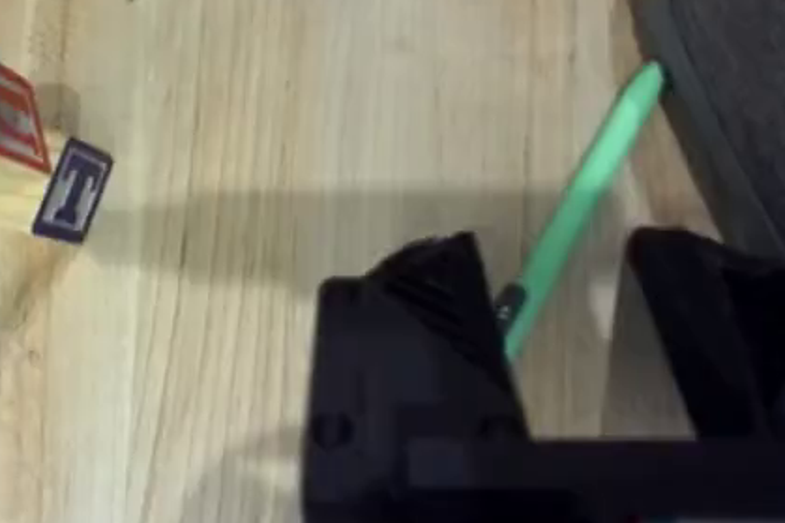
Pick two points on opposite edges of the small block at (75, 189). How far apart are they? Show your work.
Physical size ≈ 2.9 cm
Edge pixels: (55, 239), (93, 147)
Size in pixels = √((93 − 55)² + (239 − 147)²) = 100 px
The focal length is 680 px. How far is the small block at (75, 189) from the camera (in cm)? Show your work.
Depth = focal length × physical size / size in pixels = 680 × 2.9 / 100 = 19.7 cm
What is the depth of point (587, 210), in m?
0.209
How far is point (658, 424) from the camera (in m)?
0.201
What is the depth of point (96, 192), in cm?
21.2
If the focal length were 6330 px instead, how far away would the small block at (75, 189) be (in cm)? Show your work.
Depth = focal length × physical size / size in pixels = 6330 × 2.9 / 100 = 183.6 cm
